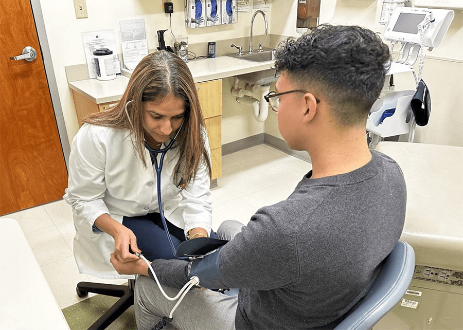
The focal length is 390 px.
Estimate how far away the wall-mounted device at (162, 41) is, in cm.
256.2
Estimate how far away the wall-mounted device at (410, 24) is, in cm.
199.9
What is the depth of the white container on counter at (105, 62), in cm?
238.1
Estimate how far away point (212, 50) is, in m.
2.904
